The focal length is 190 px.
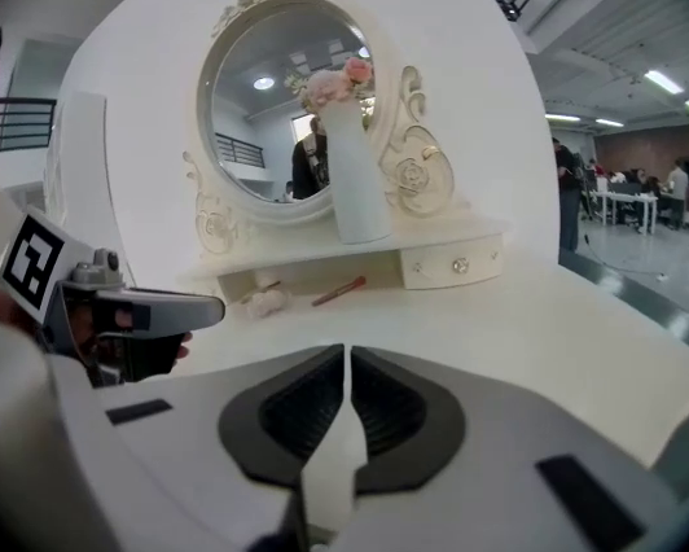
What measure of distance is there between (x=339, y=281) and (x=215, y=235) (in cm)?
36.0

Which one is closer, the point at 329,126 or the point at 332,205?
the point at 329,126

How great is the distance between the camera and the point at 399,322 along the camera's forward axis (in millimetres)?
250

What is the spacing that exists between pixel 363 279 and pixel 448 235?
7.13 inches

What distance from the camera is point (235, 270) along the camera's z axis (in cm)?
35.6

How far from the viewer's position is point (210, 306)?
0.150 m

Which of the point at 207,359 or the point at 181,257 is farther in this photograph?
the point at 181,257

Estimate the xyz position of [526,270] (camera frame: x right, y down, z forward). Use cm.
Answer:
(32.0, -0.2, 26.8)

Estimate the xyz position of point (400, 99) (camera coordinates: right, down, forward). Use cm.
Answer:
(10.7, -33.7, 27.8)

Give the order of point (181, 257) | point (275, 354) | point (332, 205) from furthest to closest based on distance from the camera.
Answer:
point (181, 257)
point (332, 205)
point (275, 354)

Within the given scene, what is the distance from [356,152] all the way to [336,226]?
16.9 centimetres

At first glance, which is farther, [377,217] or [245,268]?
[245,268]

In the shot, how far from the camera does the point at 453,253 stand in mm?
270

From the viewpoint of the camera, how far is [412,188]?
1.112 ft

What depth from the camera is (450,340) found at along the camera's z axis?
19.7 cm

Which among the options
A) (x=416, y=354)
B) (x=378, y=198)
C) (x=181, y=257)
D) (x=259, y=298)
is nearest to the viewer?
(x=416, y=354)

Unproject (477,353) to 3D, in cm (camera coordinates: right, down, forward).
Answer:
(13.2, 8.1, 16.9)

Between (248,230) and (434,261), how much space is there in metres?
0.428

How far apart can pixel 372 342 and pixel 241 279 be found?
0.374m

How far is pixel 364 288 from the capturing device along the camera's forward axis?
0.362m

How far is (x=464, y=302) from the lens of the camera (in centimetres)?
24.9

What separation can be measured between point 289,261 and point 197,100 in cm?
51.9

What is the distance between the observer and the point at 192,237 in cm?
48.7
